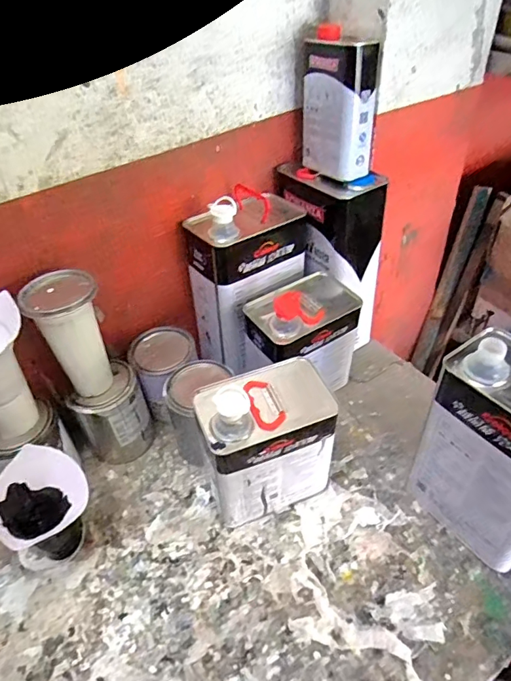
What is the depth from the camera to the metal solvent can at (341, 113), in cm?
71.6
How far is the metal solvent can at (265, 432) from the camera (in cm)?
64.9
